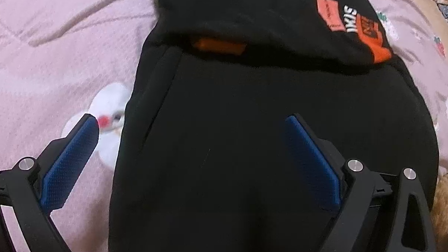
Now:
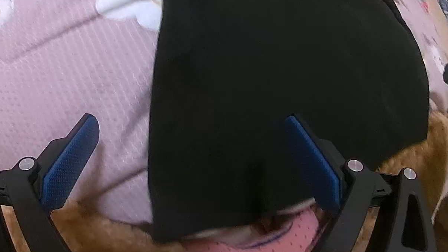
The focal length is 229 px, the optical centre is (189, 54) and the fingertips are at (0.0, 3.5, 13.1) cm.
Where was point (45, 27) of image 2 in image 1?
[19, 148]
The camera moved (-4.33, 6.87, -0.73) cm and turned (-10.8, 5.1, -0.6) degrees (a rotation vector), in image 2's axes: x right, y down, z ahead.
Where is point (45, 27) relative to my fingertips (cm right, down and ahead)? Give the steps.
Match in image 1: (19, 148)
Lens distortion: too large to triangulate
Depth by eye: about 14.1 cm
Right of the camera: about -10.5 cm
Down from the camera: about -1.9 cm
From the fingertips = (right, down, depth) - fingertips = (-10.5, -1.9, 14.1) - (0.0, 3.5, 13.1) = (-10.5, -5.4, 1.0) cm
If I closed now, would that point be between the fingertips? no
